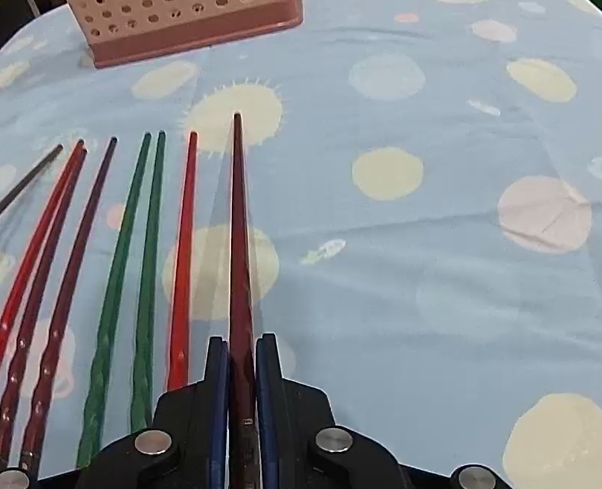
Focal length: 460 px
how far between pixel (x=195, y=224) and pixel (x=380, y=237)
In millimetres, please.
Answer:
~90 mm
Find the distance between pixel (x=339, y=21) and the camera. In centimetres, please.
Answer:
I'd say 32.8 cm.
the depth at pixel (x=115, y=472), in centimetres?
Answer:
About 6.4 cm.
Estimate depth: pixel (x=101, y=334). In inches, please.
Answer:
Depth: 7.3 in.
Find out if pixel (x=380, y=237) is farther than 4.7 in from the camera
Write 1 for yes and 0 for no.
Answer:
1
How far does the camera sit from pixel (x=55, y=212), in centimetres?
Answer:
24.5 cm from the camera.
